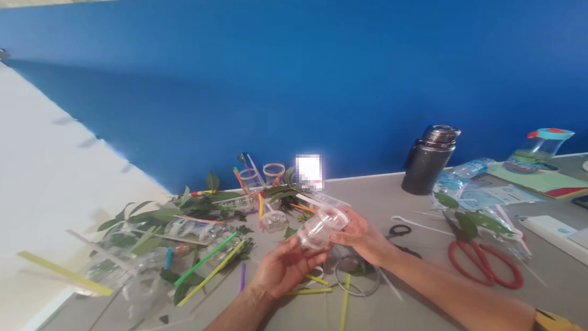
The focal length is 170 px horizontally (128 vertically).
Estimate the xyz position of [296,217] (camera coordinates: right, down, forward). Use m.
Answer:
(0.008, 0.192, 0.471)

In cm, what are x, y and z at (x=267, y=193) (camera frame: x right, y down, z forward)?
(-7.8, 11.4, 51.8)

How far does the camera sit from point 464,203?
0.431 meters

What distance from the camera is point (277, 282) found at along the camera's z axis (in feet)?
0.910

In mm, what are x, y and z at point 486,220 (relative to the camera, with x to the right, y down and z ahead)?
(414, 159, 321)

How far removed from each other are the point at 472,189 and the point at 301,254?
1.903 feet

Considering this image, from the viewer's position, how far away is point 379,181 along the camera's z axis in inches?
21.98

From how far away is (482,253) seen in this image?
1.004 feet

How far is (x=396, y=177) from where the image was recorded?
550 mm

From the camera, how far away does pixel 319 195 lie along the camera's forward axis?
469 mm

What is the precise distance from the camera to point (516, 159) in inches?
19.10

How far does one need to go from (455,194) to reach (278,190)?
1.603 feet

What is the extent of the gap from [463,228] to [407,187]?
189 mm

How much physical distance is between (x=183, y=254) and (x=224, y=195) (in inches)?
9.81

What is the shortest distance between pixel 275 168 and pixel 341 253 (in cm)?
32.8

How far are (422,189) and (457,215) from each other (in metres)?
0.133

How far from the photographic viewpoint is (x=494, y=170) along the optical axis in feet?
1.747

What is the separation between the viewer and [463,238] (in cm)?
34.1
